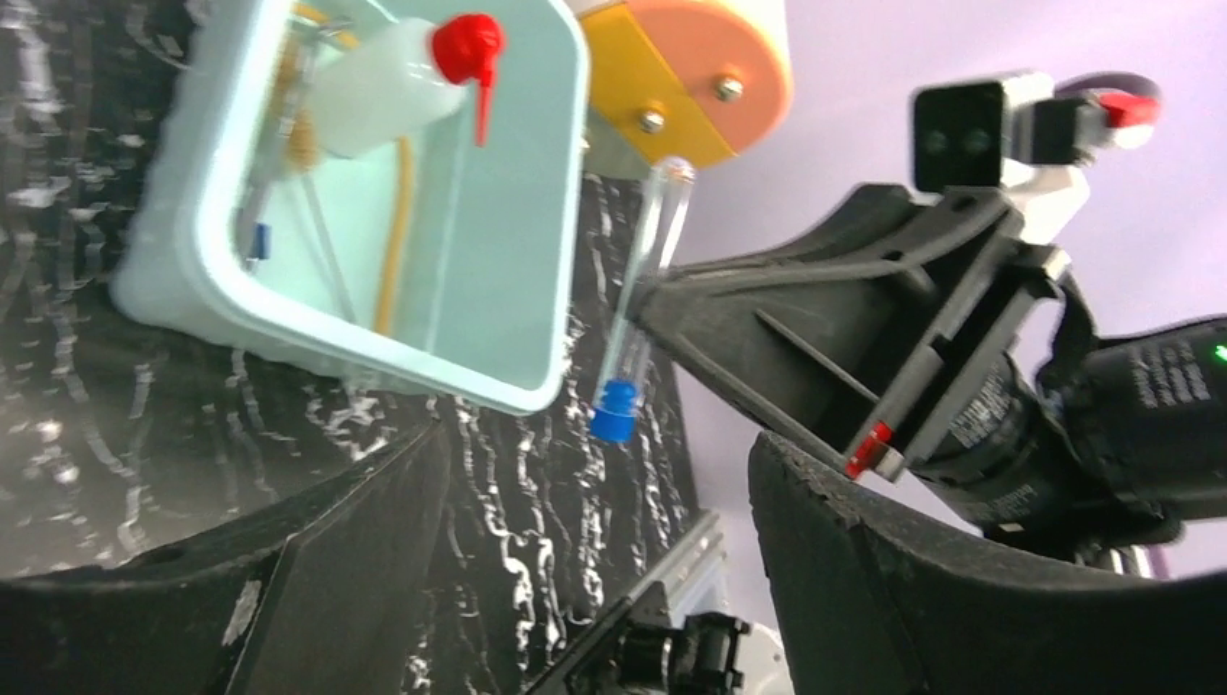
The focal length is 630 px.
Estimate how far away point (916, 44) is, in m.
0.672
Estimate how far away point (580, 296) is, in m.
0.677
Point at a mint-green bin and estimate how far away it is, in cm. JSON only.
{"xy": [470, 346], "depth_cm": 41.3}
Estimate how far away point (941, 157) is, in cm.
24.1
